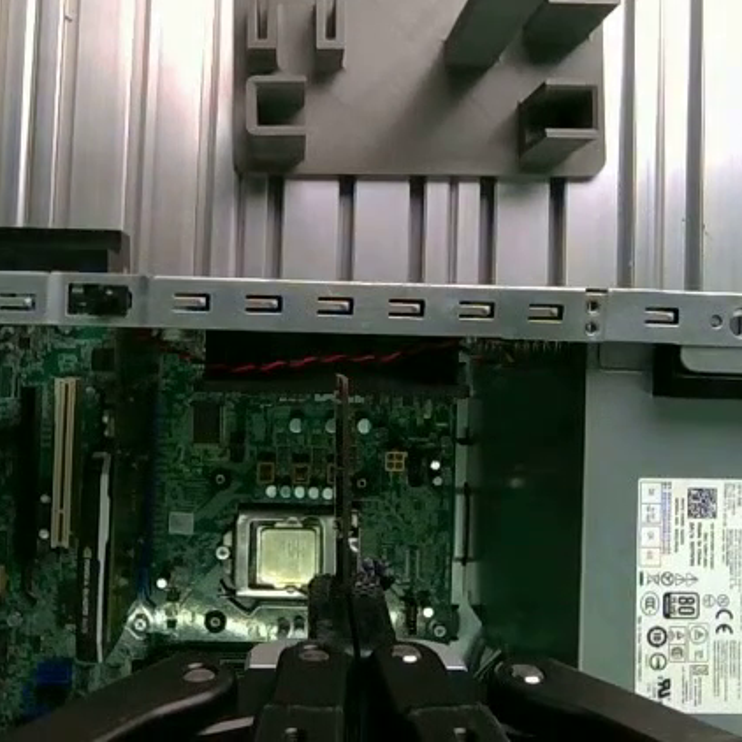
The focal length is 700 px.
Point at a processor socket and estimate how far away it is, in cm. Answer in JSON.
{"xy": [282, 544], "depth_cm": 36.2}
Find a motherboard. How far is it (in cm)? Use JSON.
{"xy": [166, 496], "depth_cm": 36.8}
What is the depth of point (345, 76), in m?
0.385
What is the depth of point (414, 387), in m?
0.228
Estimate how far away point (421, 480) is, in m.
0.370
